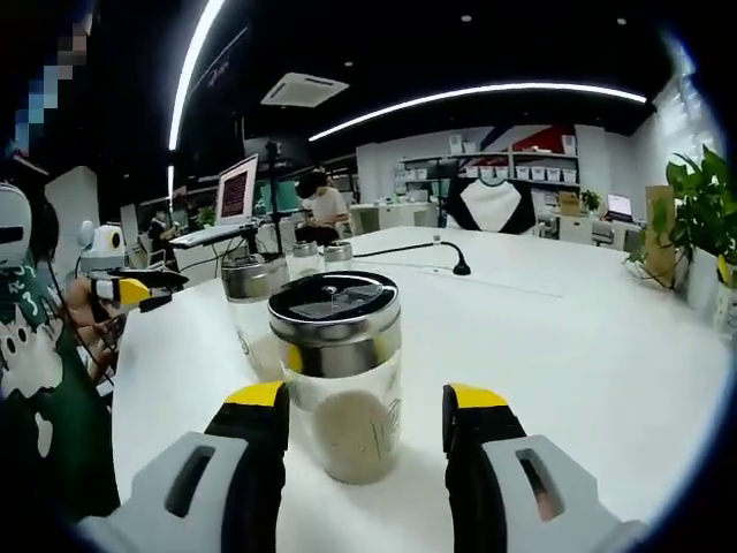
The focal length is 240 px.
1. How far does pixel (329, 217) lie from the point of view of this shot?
2.40 m, roughly.
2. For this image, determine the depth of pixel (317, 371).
Pixel (317, 371) sits about 0.08 m away.
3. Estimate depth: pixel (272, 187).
It's about 1.74 m away.
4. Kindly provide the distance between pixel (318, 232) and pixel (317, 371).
It's about 2.36 m.
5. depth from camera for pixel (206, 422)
Around 0.15 m.
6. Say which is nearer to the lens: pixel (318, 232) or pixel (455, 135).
Pixel (318, 232) sits closer.
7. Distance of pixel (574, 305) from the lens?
Roughly 0.28 m.
